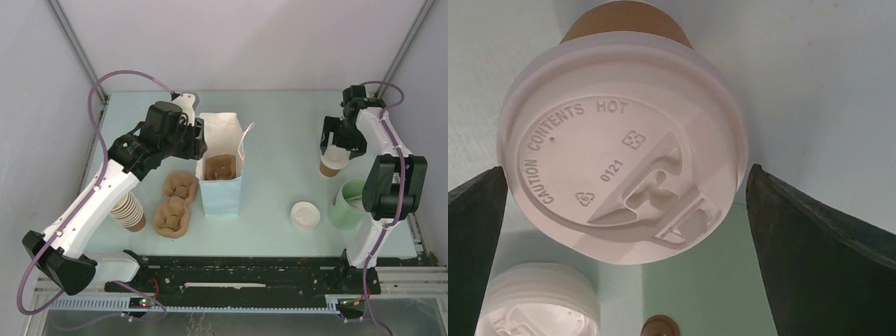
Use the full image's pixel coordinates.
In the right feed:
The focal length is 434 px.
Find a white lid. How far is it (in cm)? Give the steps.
Pixel: (622, 147)
Opposite edges: (542, 54), (708, 235)
Size in pixels = √((708 - 542)² + (235 - 54)²) = 246 px
True size ≈ 8.5 cm
Depth = focal length · true size / size in pixels = 434 · 8.5 / 246 = 15.0 cm
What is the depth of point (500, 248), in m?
0.318
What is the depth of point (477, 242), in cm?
11.8
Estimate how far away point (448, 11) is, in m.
0.218
